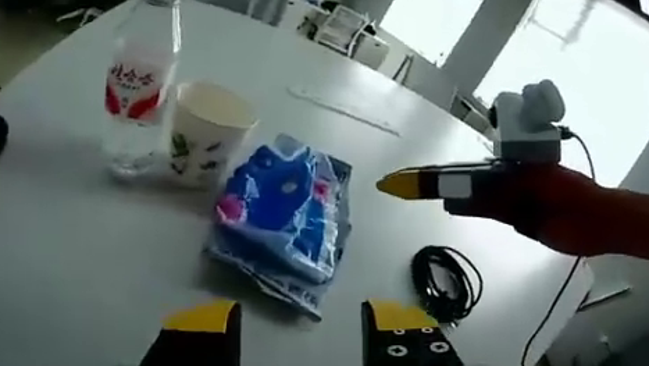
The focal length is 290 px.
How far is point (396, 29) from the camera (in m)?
3.95
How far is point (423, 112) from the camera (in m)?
1.03
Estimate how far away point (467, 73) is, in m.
2.75
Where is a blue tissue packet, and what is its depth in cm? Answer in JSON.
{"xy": [282, 227], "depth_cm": 22.8}
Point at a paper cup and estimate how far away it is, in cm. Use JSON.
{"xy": [217, 142], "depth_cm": 22.3}
